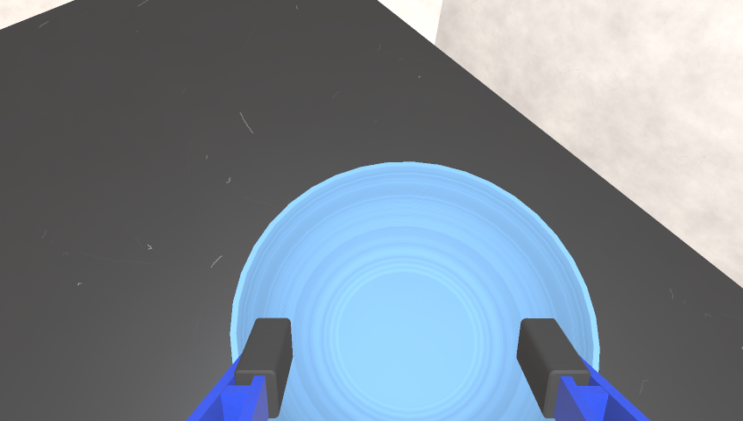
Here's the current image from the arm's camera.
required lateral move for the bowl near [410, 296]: right
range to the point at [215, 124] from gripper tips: 0.287 metres
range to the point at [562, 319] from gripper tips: 0.162 metres
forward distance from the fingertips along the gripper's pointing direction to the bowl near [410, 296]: 0.150 metres
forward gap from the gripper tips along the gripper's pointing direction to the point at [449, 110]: 0.275 metres
